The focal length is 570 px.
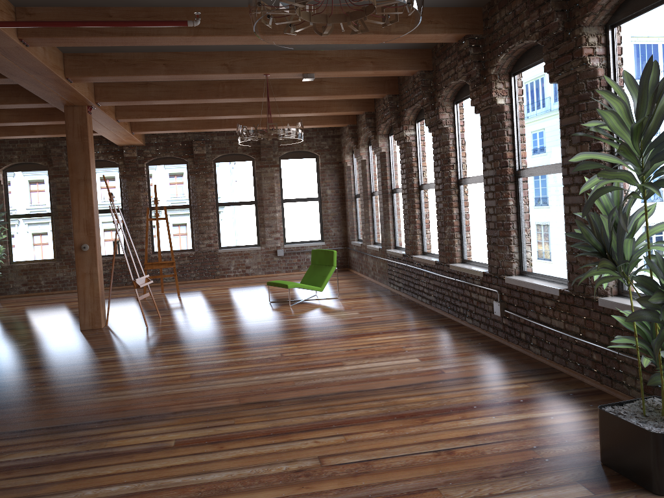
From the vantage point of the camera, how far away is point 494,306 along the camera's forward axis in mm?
5881

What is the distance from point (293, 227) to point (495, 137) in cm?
810

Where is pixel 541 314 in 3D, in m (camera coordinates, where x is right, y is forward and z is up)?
(1.86, 5.08, -0.82)

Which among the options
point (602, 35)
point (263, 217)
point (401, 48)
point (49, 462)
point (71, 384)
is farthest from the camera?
point (263, 217)

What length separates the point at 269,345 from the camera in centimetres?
636

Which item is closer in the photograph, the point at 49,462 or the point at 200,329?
the point at 49,462

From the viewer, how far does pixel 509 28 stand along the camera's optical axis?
5243 millimetres

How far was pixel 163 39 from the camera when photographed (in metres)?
5.30

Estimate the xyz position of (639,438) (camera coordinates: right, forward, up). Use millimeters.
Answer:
(1517, 2837, -1065)

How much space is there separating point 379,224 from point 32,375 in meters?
6.84

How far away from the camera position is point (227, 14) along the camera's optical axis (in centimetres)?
532

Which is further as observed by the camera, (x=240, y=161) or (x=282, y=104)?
(x=240, y=161)

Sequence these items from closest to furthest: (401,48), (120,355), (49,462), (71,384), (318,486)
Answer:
(318,486)
(49,462)
(71,384)
(120,355)
(401,48)

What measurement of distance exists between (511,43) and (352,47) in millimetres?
2747

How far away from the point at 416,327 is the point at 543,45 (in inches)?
138

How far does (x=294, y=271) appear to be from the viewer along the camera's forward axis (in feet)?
43.6

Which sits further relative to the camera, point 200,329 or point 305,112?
point 305,112

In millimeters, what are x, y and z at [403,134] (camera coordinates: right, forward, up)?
(1059, 8570, 1311)

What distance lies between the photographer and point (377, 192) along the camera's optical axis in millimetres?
11013

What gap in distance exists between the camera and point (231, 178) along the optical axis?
1318cm

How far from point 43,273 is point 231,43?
902 cm

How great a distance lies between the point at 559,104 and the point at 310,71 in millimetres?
3242

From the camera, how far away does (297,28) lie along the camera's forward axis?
301cm
